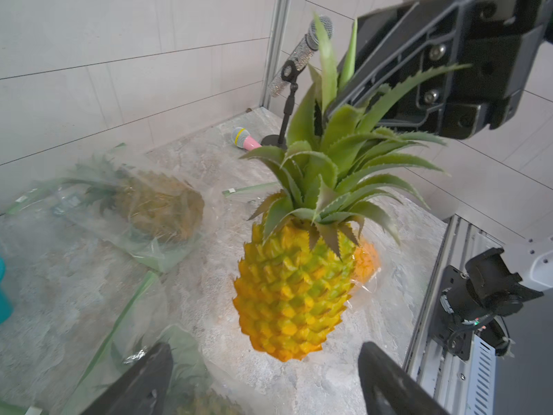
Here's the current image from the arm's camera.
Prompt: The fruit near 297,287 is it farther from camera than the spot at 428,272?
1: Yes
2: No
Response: 2

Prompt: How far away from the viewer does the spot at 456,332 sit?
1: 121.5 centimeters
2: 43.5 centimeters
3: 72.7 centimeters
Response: 2

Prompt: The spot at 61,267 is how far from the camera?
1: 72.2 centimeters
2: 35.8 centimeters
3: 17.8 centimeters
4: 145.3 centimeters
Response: 2

